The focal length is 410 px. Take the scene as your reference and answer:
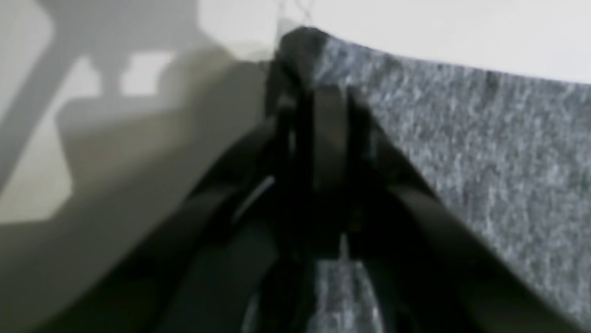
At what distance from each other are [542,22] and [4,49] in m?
0.163

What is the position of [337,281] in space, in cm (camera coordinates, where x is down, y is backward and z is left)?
(3.4, -12.1, -1.3)

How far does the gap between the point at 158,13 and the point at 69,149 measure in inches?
1.80

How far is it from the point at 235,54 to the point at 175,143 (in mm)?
31

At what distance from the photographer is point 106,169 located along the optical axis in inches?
4.59

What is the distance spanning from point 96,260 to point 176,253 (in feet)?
0.208

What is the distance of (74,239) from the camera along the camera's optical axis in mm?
116

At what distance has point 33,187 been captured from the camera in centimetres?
11.5

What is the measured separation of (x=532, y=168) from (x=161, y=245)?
120mm

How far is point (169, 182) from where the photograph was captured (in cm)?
11.8

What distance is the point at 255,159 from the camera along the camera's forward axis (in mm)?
89

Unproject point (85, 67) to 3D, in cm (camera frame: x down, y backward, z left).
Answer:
(-2.8, -11.6, 5.9)

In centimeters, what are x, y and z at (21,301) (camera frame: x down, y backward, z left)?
(3.6, -11.5, 7.4)

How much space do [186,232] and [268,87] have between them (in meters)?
0.062

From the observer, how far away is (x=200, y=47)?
119 mm

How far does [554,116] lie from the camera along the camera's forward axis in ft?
0.429

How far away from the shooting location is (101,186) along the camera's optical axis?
116mm

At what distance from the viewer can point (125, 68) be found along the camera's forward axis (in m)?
0.117
